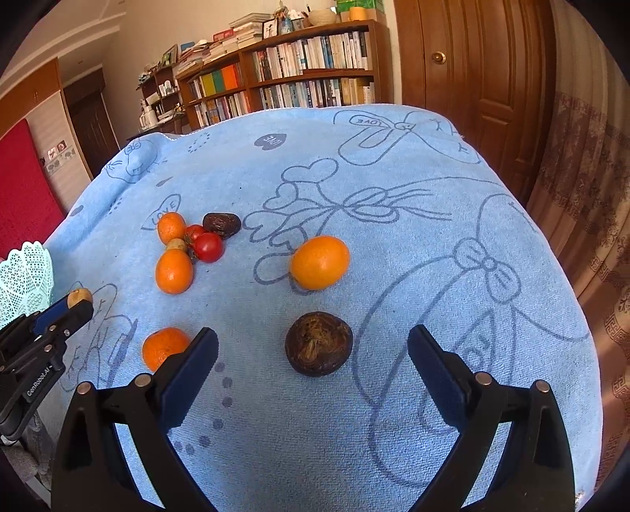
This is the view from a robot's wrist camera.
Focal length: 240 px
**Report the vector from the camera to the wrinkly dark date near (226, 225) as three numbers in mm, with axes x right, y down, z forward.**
(-84, -34, 224)

